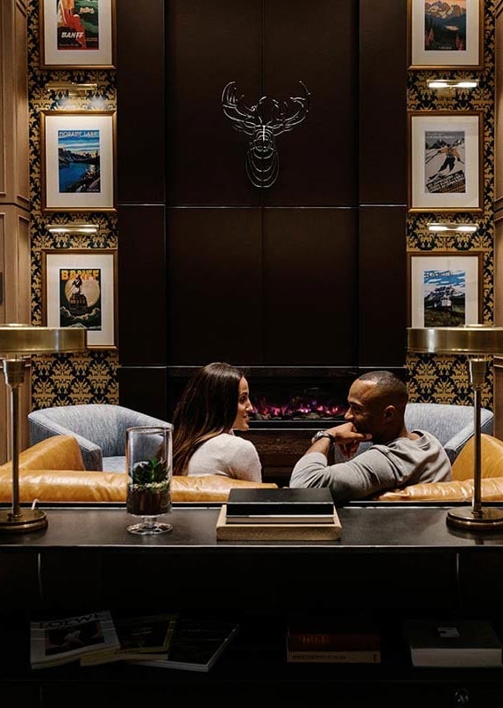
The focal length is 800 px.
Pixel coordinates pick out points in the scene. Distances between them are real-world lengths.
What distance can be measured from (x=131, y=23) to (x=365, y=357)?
3062 mm

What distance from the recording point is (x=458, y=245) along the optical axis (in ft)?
20.9

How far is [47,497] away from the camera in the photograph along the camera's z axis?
2.30 metres

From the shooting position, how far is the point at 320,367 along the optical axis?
616 cm

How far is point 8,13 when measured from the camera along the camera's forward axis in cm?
590

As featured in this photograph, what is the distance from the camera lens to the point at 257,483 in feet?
8.11

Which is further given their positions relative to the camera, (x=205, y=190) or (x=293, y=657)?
(x=205, y=190)

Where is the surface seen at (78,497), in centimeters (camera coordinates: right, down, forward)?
(-50, 41, 230)

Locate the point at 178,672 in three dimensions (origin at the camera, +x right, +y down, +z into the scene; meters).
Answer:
(-0.17, 0.75, 1.89)

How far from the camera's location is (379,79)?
601 cm

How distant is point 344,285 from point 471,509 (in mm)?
4211

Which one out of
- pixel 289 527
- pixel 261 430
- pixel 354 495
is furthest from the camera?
pixel 261 430

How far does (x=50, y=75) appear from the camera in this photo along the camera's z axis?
6.32 meters

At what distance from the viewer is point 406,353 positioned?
6227 mm

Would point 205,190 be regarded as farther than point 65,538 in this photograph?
Yes

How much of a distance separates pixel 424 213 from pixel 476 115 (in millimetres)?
870

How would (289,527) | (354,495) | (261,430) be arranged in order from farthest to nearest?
(261,430) → (354,495) → (289,527)

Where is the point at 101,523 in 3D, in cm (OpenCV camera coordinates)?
(-38, 43, 204)

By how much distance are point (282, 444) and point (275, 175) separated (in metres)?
2.05

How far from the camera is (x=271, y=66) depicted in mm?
6105

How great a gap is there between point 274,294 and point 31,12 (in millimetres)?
2930

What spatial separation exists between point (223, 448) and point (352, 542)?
103cm

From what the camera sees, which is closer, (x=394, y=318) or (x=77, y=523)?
(x=77, y=523)
